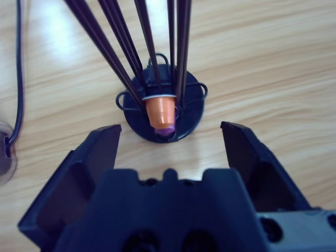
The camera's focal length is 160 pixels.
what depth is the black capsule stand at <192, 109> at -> The black capsule stand at <192, 109> lies at roughly 20.7 centimetres from the camera.
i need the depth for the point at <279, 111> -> The point at <279, 111> sits 21.1 centimetres from the camera.
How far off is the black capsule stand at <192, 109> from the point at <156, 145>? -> The black capsule stand at <192, 109> lies at a distance from the point at <156, 145> of about 6.7 centimetres.
